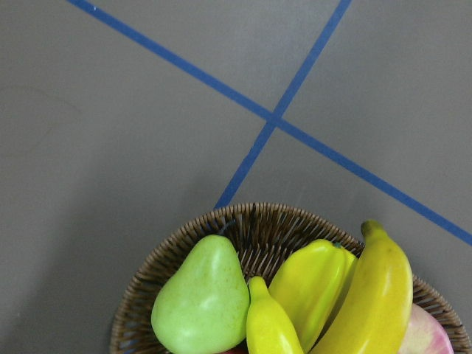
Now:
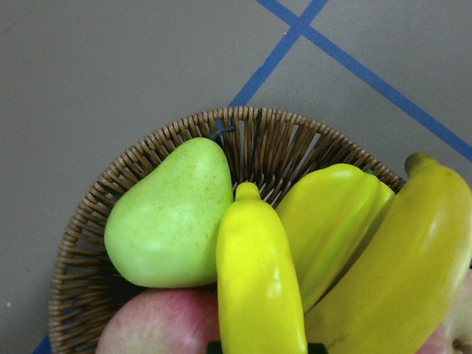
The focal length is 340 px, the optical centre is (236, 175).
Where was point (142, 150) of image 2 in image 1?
[167, 247]
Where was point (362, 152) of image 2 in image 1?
[333, 228]
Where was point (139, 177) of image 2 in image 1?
[166, 266]
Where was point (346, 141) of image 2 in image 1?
[320, 221]
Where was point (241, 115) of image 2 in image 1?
[240, 211]
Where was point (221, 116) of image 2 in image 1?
[225, 214]
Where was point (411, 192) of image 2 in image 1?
[367, 266]
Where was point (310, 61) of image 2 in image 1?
[285, 147]
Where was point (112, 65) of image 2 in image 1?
[127, 167]
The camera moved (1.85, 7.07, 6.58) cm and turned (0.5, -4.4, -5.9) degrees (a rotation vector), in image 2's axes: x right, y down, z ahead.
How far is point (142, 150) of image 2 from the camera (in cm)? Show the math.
In image 1: (167, 247)
Lens distortion: small
Without the rotation = (167, 247) rotated by (-0.5, 4.4, 5.9) degrees = (187, 243)
Disparity in y = 243 - 150 = 93 px
Pixels from centre = 243 - 175 = 68 px
Depth = (focal length · move down - pixels from centre · move ahead) / disparity = (340 · 7.07 - 68 · 6.58) / 93 = (2403.8 - 447.44) / 93 = 1956.36 / 93 = 21.0 cm
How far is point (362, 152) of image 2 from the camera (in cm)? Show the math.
In image 1: (333, 228)
Lens distortion: small
Without the rotation = (333, 228) rotated by (-0.5, 4.4, 5.9) degrees = (356, 244)
Disparity in y = 244 - 152 = 92 px
Pixels from centre = 244 - 175 = 69 px
Depth = (focal length · move down - pixels from centre · move ahead) / disparity = (340 · 7.07 - 69 · 6.58) / 92 = (2403.8 - 454.02) / 92 = 1949.78 / 92 = 21.2 cm
